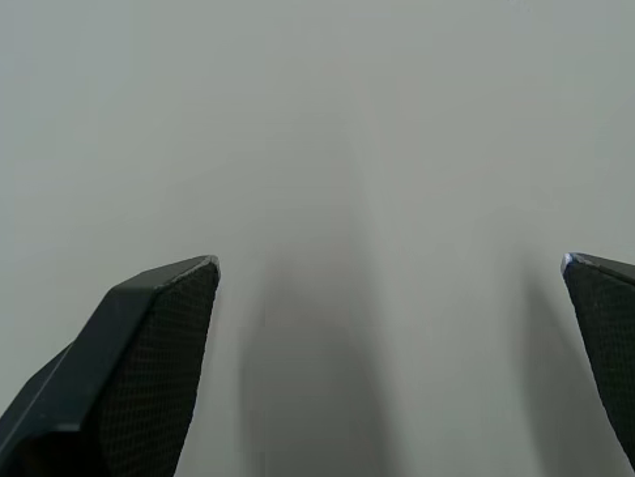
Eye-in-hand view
With the surface at column 126, row 370 set to zero depth, the surface at column 348, row 460 sits at 3.8 cm.
With the surface at column 201, row 276 set to zero depth, the surface at column 587, row 248 sits at 2.0 cm.
With the surface at column 141, row 356 set to zero depth, the surface at column 346, row 143 sits at 6.1 cm.
The surface at column 229, row 360 lies at roughly 10.8 cm from the camera.
A straight line from the surface at column 229, row 360 to the surface at column 126, row 370 would be 4.7 cm long.
